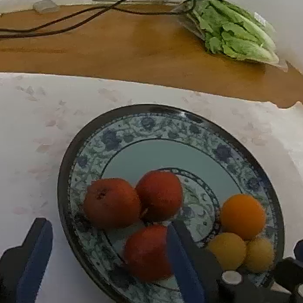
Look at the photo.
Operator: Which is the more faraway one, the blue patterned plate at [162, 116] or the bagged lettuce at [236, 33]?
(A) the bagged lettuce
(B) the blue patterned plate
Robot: (A) the bagged lettuce
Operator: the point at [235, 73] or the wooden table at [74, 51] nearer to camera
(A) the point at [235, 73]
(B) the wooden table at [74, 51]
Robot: (B) the wooden table at [74, 51]
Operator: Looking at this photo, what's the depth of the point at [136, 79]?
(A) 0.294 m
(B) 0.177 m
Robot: (A) 0.294 m
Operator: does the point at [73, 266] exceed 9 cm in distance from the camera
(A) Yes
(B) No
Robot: (A) Yes
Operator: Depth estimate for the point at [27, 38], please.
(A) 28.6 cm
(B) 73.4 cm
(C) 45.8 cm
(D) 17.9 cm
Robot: (A) 28.6 cm
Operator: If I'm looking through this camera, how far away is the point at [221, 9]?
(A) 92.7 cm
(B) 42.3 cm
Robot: (B) 42.3 cm
